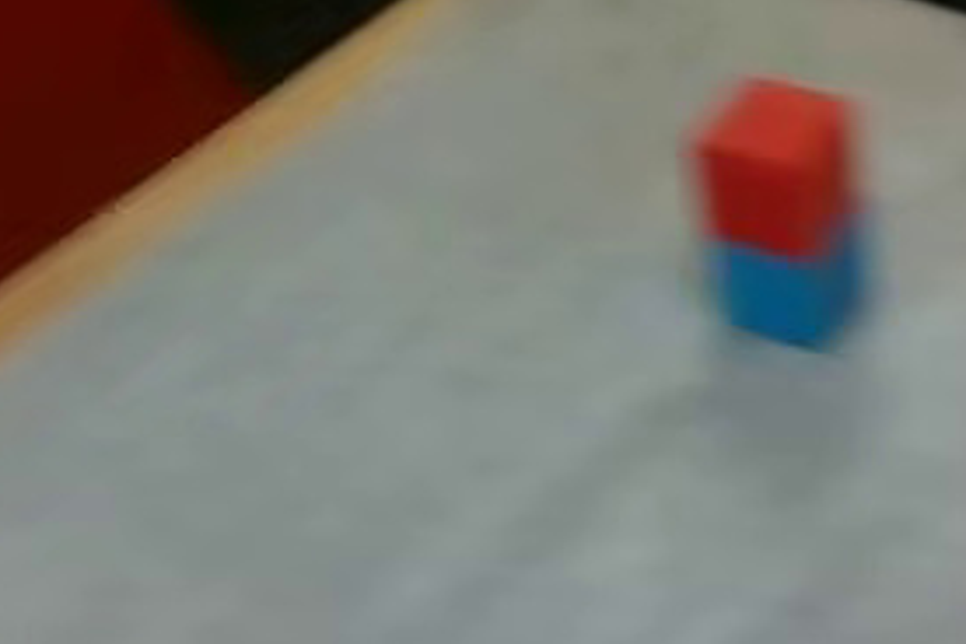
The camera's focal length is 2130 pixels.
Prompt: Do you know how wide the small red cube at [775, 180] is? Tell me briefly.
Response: Somewhere near 49 mm.

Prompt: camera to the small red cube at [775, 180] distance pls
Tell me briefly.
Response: 666 mm.

